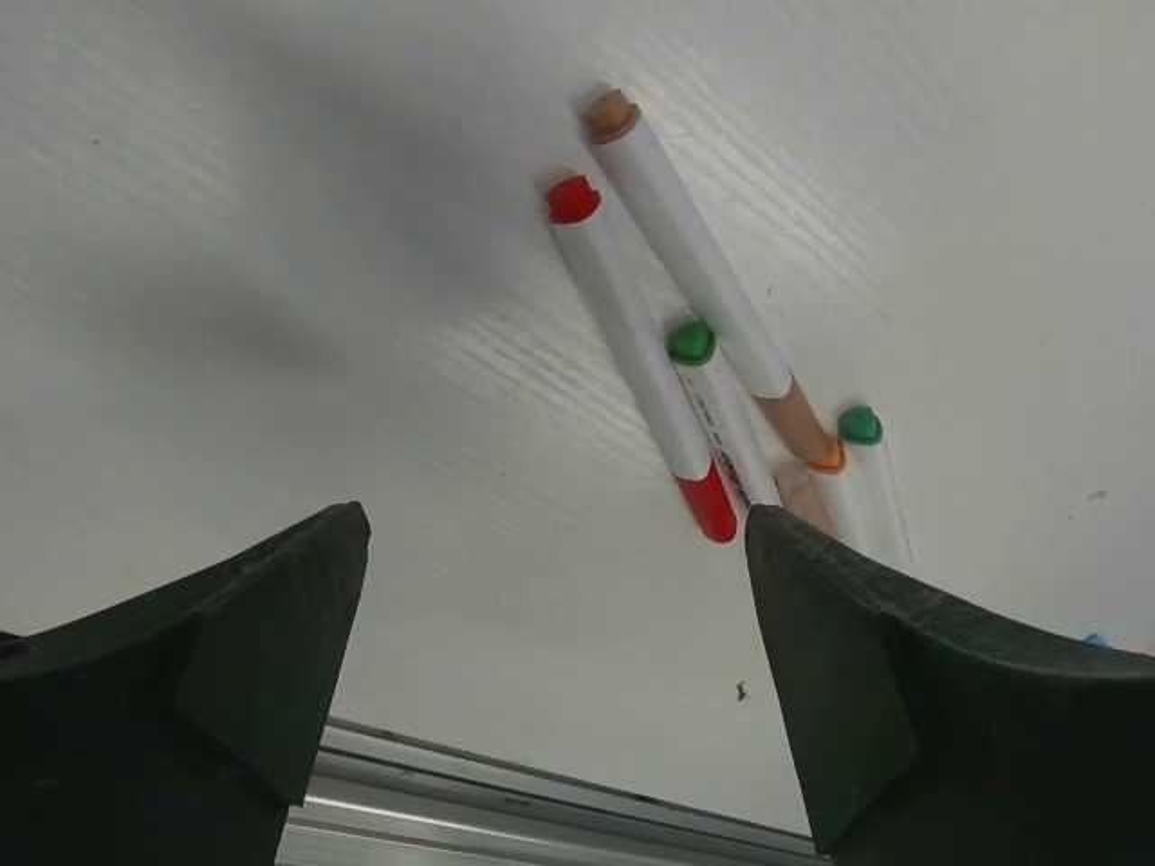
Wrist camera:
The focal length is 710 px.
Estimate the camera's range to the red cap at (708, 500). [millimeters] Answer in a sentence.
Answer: Looking through the camera, the red cap at (708, 500) is about 219 mm away.
